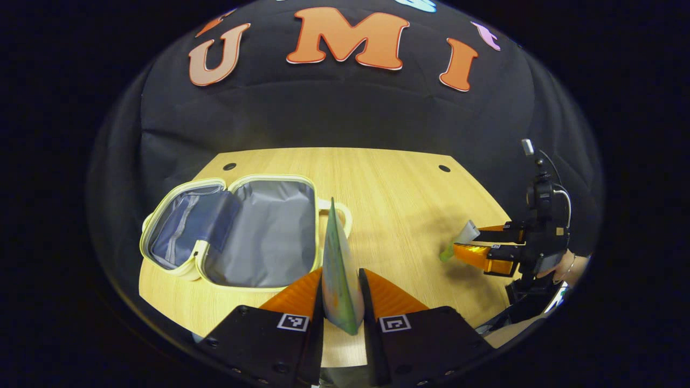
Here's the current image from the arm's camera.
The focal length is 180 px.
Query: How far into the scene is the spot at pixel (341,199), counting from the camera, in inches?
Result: 18.3 inches
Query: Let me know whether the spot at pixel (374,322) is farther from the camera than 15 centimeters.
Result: no
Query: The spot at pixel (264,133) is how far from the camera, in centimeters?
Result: 60.1 centimeters
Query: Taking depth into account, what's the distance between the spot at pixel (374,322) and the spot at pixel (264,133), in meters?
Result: 0.729 meters
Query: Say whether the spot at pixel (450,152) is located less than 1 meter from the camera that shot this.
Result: yes
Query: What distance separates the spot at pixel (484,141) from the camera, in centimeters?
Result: 63.4 centimeters
